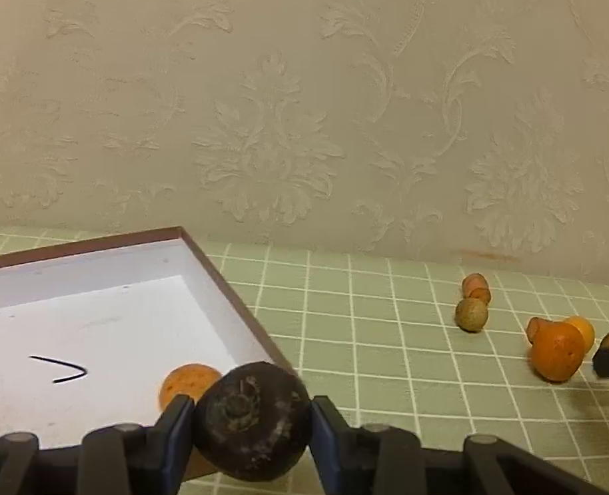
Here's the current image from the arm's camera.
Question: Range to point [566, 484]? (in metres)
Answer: The camera is 0.074 metres from point [566, 484].

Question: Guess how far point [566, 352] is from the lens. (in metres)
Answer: Close to 0.317 metres.

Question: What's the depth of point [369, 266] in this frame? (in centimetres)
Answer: Its depth is about 46.1 centimetres.

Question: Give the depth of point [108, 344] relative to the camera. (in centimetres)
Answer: It's 32.3 centimetres away.

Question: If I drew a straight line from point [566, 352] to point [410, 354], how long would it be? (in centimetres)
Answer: Approximately 11.8 centimetres.

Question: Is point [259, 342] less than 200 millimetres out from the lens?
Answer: no

